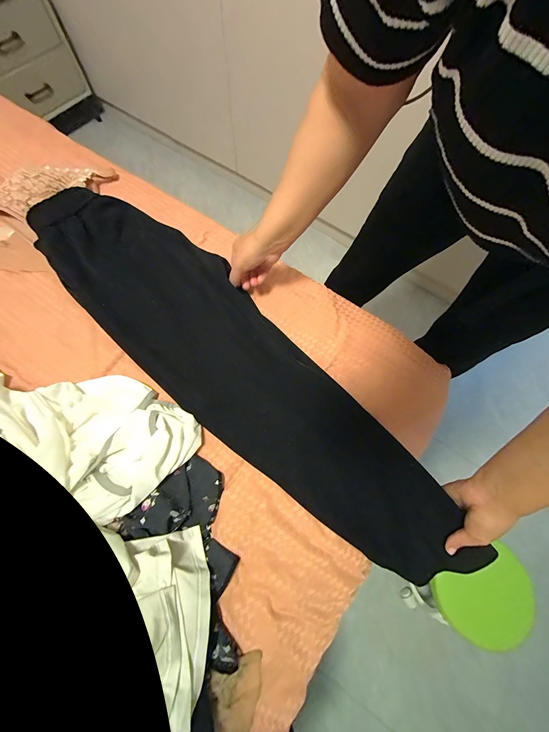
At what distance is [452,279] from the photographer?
1.077m

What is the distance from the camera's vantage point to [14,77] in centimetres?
118.9

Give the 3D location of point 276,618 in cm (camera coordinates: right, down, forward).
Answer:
(0.3, 36.7, 37.8)

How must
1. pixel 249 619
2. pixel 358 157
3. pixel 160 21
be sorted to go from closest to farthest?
1. pixel 358 157
2. pixel 249 619
3. pixel 160 21

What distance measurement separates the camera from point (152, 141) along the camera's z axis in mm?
1429

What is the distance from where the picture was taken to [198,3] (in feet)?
3.417

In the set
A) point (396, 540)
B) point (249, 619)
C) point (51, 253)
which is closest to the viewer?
point (249, 619)

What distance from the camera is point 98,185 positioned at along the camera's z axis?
2.052 feet

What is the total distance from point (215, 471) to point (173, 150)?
1779mm

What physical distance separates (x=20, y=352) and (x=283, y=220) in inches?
22.14

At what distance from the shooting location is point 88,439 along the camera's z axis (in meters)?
0.417

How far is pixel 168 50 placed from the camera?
1.171m

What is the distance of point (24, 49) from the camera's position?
1.166m

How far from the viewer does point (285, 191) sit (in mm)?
367

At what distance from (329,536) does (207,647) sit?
212 mm

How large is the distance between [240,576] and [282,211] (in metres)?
0.549

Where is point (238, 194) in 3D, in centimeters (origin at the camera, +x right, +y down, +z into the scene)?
(-19.5, -92.6, 140.6)

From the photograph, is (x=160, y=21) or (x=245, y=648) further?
(x=160, y=21)

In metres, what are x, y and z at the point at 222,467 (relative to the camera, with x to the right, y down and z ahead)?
(-0.089, 0.172, 0.441)

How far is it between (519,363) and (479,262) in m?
0.460

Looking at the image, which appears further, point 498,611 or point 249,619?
point 498,611

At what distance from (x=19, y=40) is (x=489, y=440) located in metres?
2.583

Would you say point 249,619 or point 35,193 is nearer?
point 249,619
